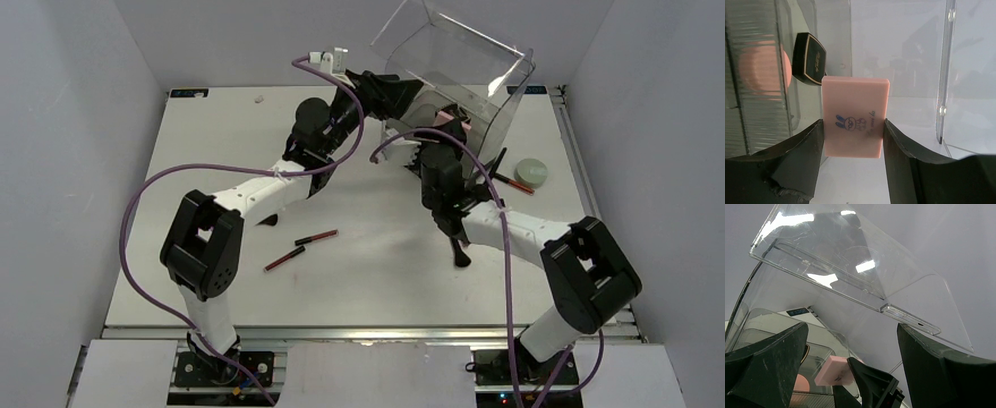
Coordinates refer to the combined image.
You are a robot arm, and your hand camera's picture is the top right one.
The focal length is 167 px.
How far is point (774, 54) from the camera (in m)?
0.145
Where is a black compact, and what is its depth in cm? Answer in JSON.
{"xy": [809, 59], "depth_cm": 23.5}
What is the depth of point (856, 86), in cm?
12.7
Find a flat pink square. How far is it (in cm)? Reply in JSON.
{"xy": [855, 100], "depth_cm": 13.1}
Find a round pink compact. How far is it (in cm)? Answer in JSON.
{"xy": [765, 70], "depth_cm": 14.5}
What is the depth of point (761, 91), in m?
0.149
